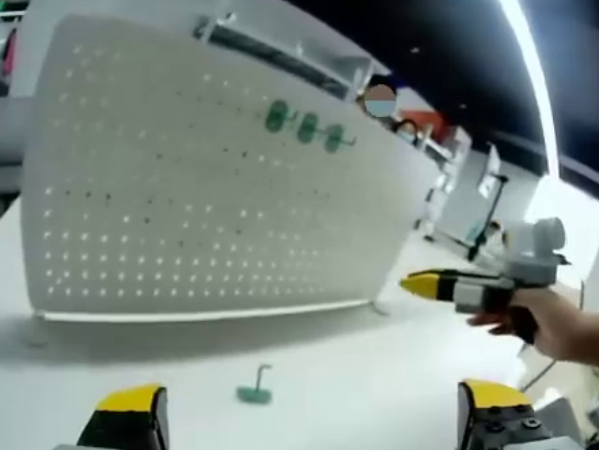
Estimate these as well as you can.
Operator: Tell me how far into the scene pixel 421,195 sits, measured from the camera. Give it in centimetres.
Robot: 62.1 cm
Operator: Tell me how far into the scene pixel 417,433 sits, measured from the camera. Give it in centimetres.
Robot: 30.6 cm
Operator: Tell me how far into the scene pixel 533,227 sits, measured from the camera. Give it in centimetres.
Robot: 22.3 cm
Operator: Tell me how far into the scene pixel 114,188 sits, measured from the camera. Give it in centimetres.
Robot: 27.7 cm
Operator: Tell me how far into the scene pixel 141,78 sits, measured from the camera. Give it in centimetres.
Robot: 24.5 cm
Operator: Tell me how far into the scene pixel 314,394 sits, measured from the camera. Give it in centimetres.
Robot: 34.2 cm
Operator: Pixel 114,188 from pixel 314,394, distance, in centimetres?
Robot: 36.1 cm
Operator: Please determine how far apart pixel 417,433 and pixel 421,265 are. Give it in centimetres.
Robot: 98.0 cm
